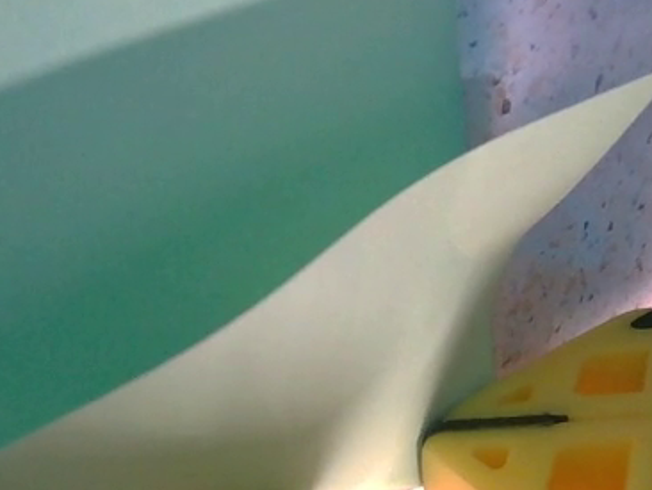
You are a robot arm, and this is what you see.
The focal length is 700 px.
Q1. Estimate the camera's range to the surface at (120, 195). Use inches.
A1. ~2.5 in

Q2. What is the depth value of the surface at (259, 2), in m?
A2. ~0.067 m

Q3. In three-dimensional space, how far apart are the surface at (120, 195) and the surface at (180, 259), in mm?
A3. ~10 mm

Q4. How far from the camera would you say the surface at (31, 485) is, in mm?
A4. ~66 mm

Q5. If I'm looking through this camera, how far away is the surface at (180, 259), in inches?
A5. ~2.7 in

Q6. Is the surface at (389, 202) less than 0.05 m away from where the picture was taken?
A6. no

